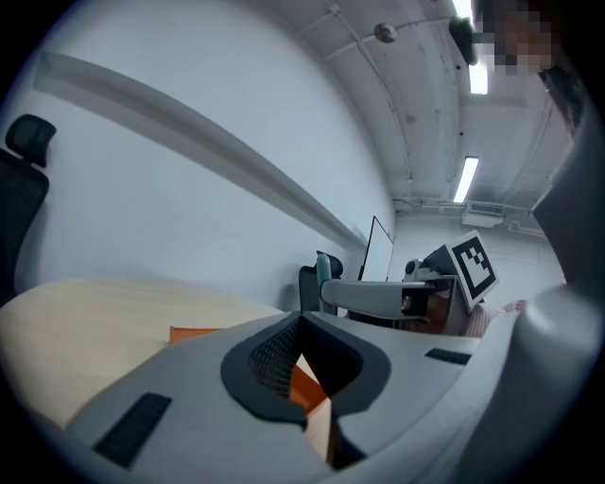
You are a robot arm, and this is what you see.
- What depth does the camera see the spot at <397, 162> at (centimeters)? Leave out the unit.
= 197
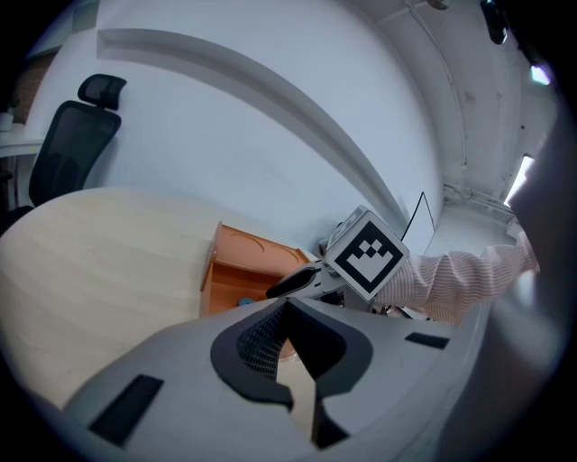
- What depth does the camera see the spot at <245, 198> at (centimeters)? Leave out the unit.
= 77
